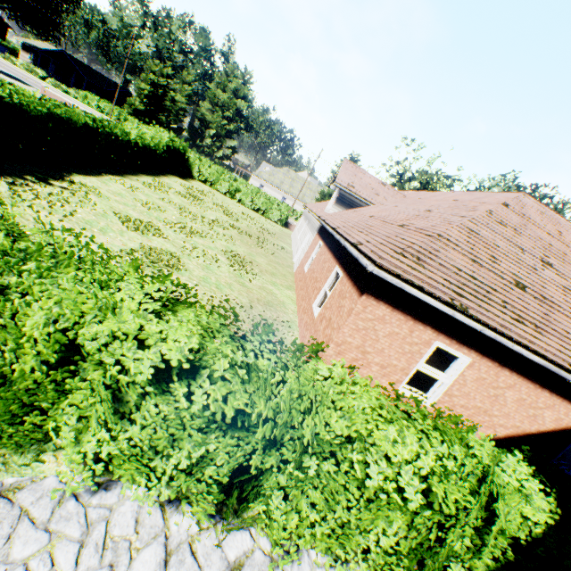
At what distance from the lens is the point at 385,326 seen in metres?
6.51

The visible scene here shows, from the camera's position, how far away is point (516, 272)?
300 inches

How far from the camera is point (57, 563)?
8.52ft

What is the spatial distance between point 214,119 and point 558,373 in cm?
8447

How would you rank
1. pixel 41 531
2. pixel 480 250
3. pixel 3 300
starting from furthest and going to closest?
pixel 480 250
pixel 41 531
pixel 3 300

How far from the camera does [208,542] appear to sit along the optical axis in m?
3.29

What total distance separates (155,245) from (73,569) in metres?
8.88

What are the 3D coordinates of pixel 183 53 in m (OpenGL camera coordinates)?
(-26.28, 59.55, -73.44)

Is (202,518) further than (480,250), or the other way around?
(480,250)

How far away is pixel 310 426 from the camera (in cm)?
281

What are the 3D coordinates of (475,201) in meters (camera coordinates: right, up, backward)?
(7.15, 3.16, -10.71)

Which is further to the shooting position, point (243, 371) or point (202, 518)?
point (202, 518)

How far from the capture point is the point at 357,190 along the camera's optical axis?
16.2 m

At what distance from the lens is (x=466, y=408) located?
23.6 ft

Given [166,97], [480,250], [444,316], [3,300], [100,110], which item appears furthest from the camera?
[166,97]

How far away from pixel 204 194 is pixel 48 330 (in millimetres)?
24902

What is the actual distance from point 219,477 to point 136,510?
101 centimetres

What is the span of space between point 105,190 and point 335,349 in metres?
12.4

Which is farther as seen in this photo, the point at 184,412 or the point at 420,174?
the point at 420,174

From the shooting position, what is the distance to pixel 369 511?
3.35 meters

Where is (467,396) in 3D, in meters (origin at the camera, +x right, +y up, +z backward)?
(4.51, -2.76, -7.10)

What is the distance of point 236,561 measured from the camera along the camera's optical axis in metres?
3.27

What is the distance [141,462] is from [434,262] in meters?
6.46
